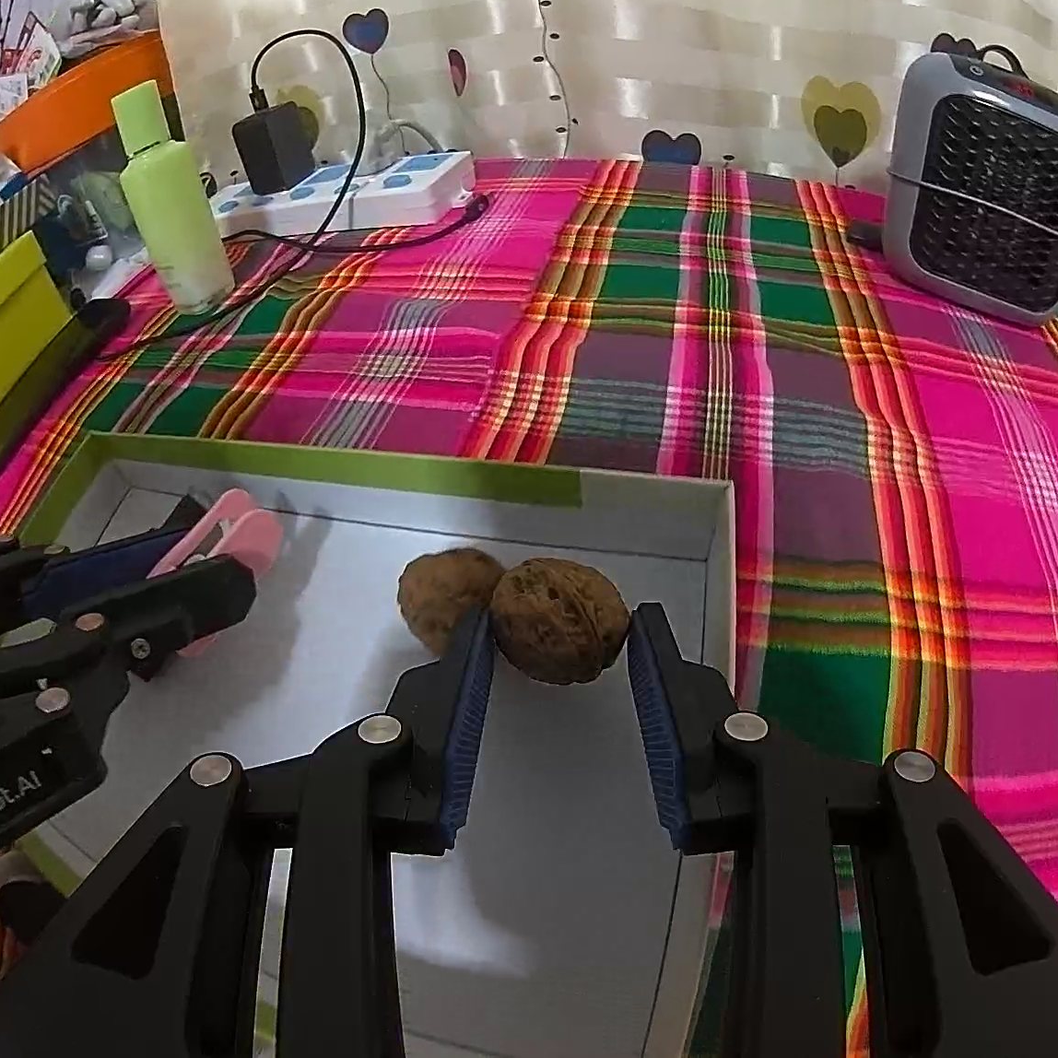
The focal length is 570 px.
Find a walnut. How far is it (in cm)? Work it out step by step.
Pixel: (560, 618)
Edges: (492, 600), (622, 643)
Apparent size = √((622 - 492)² + (643 - 600)²) = 137 px
Real size ≈ 2.8 cm
Depth = focal length · real size / apparent size = 570 · 2.8 / 137 = 11.6 cm
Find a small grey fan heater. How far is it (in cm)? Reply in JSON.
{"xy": [965, 120], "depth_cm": 16.6}
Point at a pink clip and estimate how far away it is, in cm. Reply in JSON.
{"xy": [248, 531], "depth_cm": 13.3}
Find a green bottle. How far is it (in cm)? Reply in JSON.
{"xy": [161, 178], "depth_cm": 22.9}
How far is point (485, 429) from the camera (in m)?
0.201
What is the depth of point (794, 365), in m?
0.210
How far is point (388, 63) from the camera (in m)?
0.393
